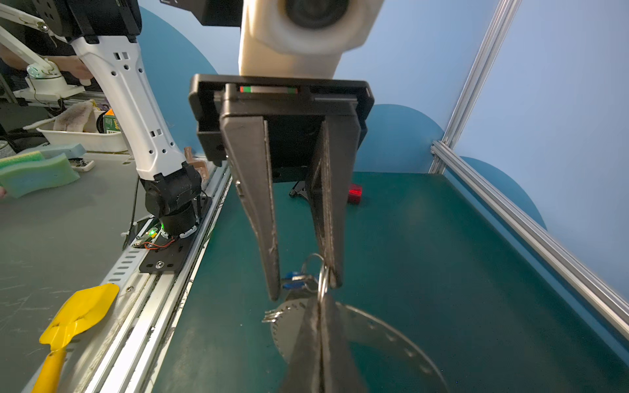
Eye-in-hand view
L/R offset to the yellow scoop at (82, 313) (cm; positive means right): -33.8
EE-frame vertical error the yellow scoop at (82, 313) (cm; use signs: + is up): -21.1
viewer distance to the yellow scoop at (82, 313) (cm): 31.9
